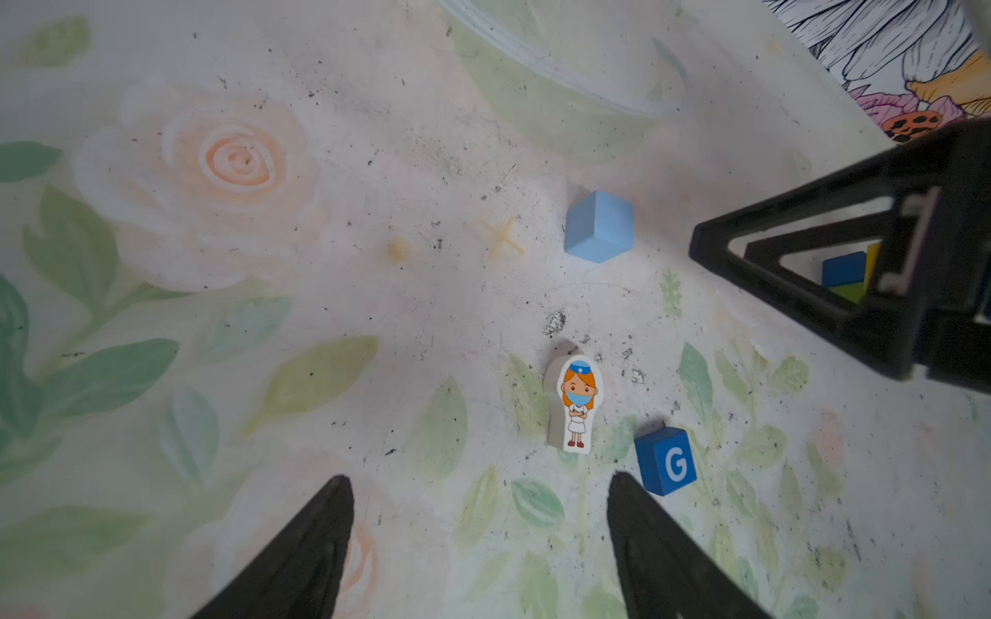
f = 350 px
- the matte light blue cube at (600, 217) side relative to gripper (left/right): right
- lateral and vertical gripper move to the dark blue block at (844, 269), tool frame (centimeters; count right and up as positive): (34, -4)
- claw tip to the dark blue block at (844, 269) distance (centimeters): 42
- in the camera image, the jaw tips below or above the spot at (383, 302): below
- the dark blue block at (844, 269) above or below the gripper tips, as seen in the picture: above
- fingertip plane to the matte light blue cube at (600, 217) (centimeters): 14
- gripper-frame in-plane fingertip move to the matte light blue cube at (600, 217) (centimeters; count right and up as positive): (7, 4)
